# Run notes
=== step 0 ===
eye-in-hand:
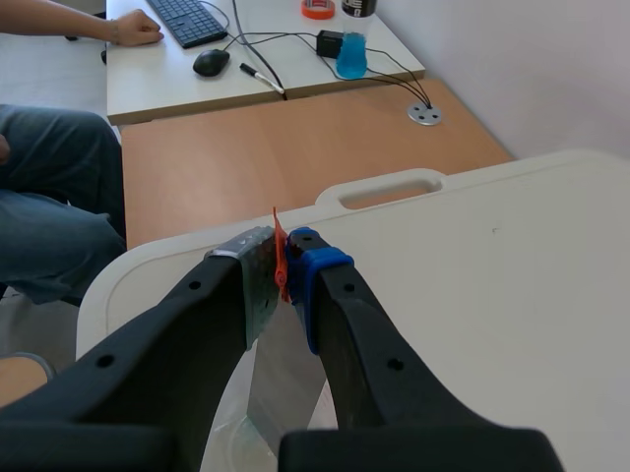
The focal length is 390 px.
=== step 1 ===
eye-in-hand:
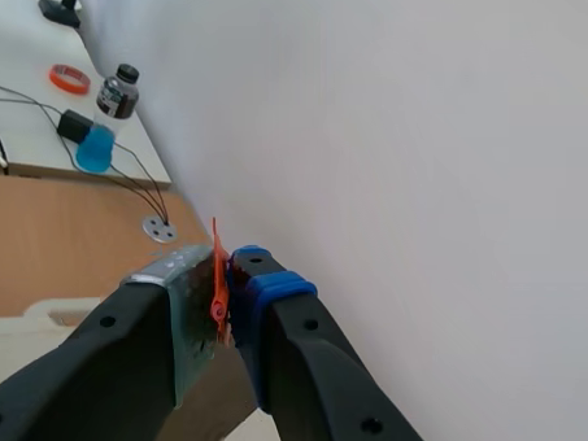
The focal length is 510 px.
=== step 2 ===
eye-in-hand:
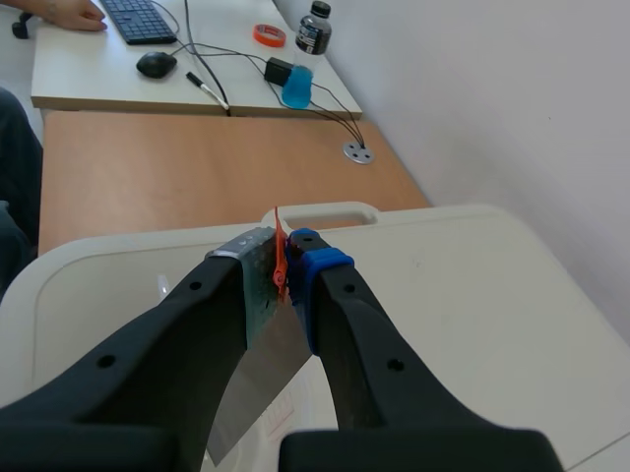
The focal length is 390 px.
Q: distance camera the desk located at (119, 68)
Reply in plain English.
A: The camera is separated from the desk located at (119, 68) by 78.2 centimeters.
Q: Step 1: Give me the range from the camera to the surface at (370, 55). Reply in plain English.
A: From where the picture was taken, the surface at (370, 55) is about 77.4 centimeters away.
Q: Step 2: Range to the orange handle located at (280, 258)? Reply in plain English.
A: The distance between the lens and the orange handle located at (280, 258) is 12.5 centimeters.
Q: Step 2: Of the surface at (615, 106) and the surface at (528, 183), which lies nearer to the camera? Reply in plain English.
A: Between the surface at (615, 106) and the surface at (528, 183), the one more in the foreground is the surface at (615, 106).
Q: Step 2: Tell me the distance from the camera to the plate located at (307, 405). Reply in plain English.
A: The depth of the plate located at (307, 405) is 26.7 centimeters.
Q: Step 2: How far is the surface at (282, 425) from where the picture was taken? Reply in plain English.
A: The z-distance from the camera to the surface at (282, 425) is 25.3 centimeters.
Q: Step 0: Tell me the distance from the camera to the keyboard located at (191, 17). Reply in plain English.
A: The distance between the camera and the keyboard located at (191, 17) comes out to 94.3 centimeters.
